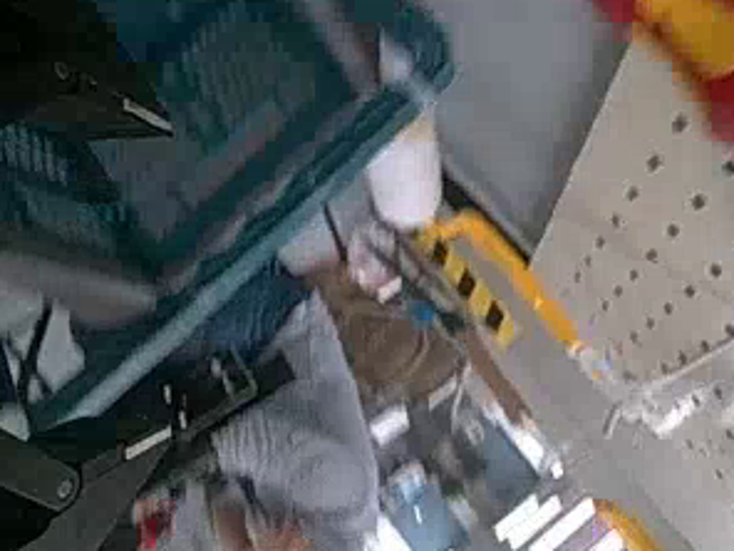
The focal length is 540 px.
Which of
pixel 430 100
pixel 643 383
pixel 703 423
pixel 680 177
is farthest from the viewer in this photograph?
pixel 643 383

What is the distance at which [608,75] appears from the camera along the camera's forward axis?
11.48 inches

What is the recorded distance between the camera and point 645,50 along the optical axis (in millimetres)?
224

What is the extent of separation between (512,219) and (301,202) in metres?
0.366

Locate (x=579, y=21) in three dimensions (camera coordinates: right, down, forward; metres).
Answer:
(0.116, -0.139, 0.288)

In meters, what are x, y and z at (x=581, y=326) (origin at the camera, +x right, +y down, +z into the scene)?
(0.175, 0.042, 0.427)

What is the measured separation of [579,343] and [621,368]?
19.3 centimetres

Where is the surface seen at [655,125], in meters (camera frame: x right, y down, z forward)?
(0.135, -0.070, 0.242)

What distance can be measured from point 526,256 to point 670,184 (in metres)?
0.239

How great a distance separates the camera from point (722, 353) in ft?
0.958

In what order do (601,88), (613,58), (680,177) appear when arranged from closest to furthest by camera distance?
(680,177), (613,58), (601,88)

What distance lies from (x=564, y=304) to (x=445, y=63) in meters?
0.321

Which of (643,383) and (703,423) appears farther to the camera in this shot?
(643,383)

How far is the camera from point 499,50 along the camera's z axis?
366 millimetres

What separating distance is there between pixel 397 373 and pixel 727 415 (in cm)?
149.5

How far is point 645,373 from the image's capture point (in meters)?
0.380

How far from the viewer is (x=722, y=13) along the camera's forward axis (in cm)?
9.4

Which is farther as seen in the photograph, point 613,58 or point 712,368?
point 712,368

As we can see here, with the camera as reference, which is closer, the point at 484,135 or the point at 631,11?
the point at 631,11

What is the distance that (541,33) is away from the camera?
1.047ft

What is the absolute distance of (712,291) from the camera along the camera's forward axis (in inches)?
10.68

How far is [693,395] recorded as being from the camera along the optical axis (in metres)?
0.343

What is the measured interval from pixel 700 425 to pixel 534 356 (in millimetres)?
1841
